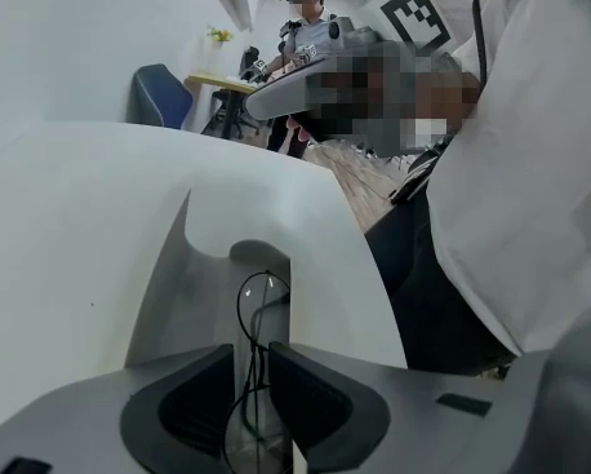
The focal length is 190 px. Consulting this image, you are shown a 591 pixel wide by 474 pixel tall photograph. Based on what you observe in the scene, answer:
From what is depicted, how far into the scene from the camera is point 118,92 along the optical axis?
372 mm

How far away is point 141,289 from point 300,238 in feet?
0.519

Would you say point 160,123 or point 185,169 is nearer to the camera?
point 185,169

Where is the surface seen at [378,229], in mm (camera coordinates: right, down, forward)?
(146, -14, 340)

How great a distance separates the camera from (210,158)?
251mm

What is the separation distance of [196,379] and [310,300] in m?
0.117

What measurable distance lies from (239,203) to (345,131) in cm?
13.5

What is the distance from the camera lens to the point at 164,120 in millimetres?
600

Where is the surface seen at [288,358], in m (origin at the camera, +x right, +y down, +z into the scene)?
(-0.002, 0.059, 0.086)

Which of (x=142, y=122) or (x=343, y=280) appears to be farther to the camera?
(x=142, y=122)

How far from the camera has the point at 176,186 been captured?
0.618 feet

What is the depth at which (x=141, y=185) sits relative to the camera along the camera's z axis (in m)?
0.169

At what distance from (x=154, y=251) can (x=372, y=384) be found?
164 mm

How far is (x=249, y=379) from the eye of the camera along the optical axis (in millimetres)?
109

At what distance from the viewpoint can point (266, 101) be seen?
15.4cm

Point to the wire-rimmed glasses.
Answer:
(263, 306)

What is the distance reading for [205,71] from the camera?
106.2 cm

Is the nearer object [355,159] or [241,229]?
[241,229]
